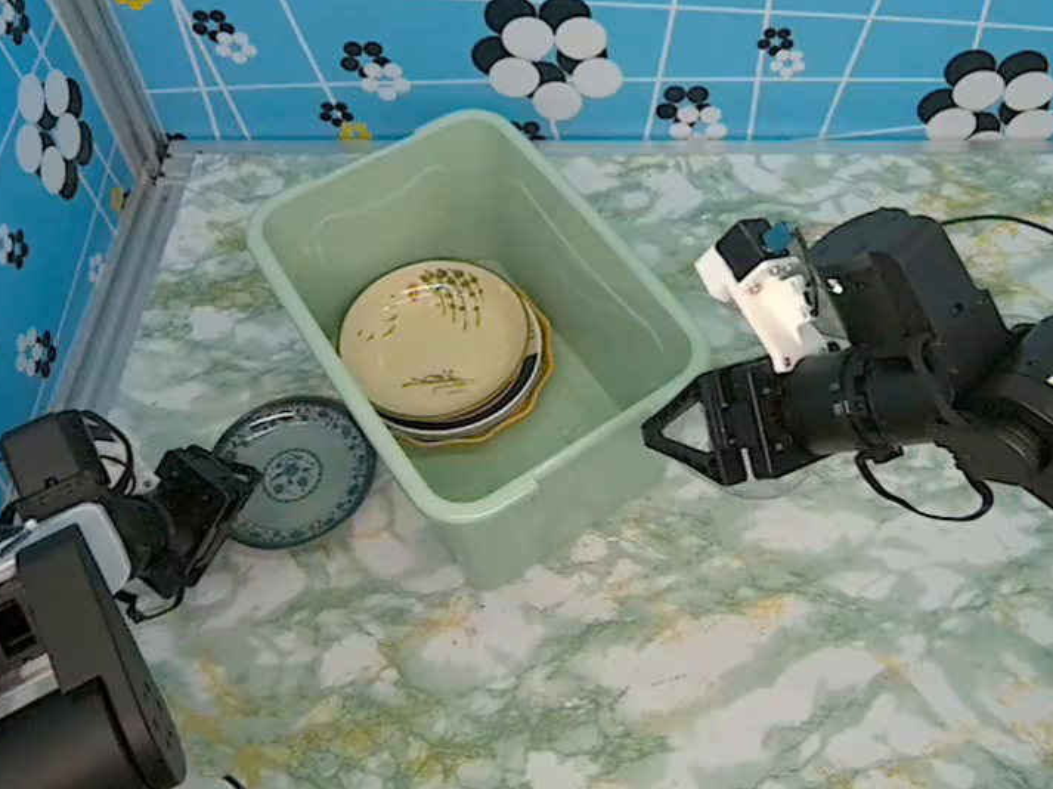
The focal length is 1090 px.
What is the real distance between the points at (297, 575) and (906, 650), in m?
0.507
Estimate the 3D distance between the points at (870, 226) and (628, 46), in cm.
65.8
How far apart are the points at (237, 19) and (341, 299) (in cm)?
34.0
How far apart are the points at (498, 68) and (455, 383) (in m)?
0.377
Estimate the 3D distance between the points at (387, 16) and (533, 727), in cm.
69.9
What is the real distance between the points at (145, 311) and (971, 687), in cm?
83.8
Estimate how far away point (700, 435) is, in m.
0.998
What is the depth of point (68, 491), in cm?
73.9
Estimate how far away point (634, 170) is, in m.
1.216
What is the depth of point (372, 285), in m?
1.034
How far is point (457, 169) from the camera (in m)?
1.003
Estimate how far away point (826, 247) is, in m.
0.577
